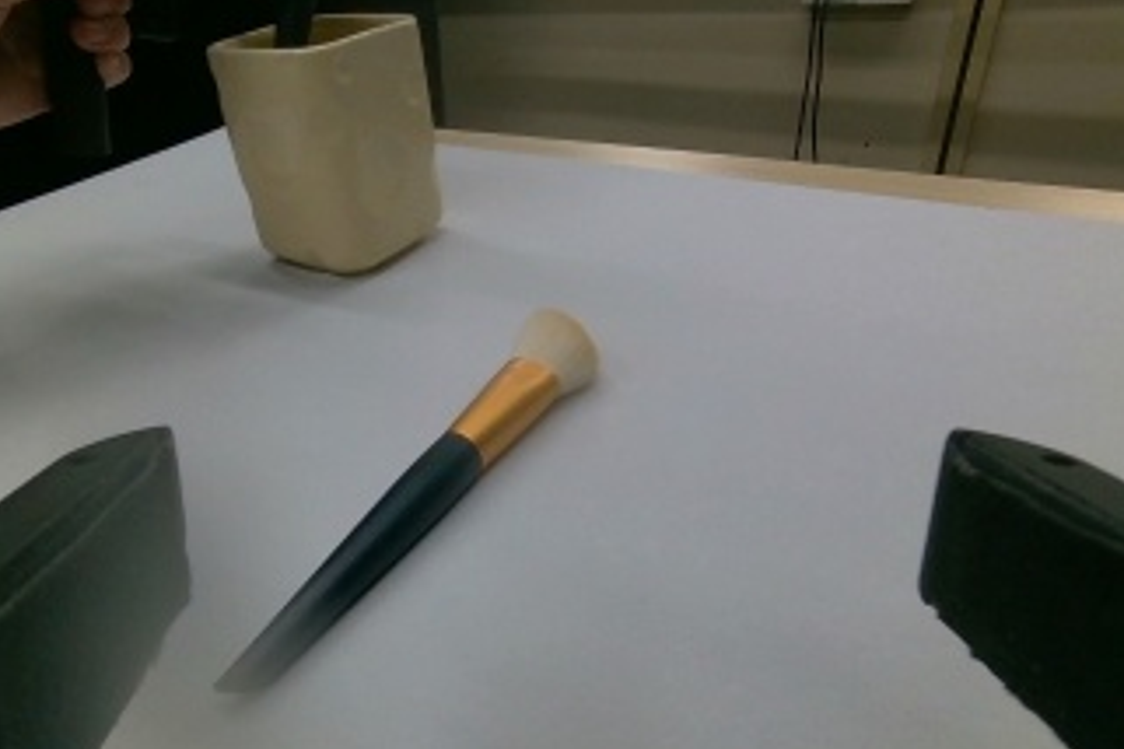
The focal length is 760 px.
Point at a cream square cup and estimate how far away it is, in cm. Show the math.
Location: (327, 103)
Opposite edges: (312, 40), (360, 269)
Apparent size = √((360 - 312)² + (269 - 40)²) = 234 px
True size ≈ 10.5 cm
Distance = focal length · true size / apparent size = 760 · 10.5 / 234 = 34.1 cm
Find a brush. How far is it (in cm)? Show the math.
Location: (551, 365)
Opposite edges: (220, 689), (579, 330)
Apparent size = √((579 - 220)² + (689 - 330)²) = 508 px
True size ≈ 16.3 cm
Distance = focal length · true size / apparent size = 760 · 16.3 / 508 = 24.4 cm
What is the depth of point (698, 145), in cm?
151.8
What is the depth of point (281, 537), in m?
0.23
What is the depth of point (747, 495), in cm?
22.6
